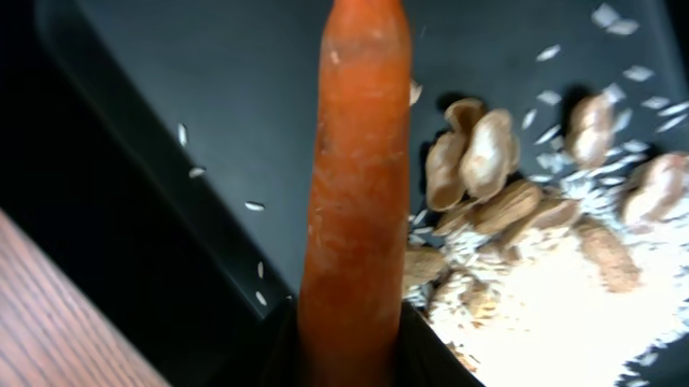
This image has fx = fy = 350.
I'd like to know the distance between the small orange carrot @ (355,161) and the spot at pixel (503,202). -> 6.4 cm.
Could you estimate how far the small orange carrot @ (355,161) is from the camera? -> 7.1 cm.
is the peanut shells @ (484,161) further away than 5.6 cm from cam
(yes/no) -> Yes.
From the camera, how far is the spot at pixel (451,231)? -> 12.1 cm.
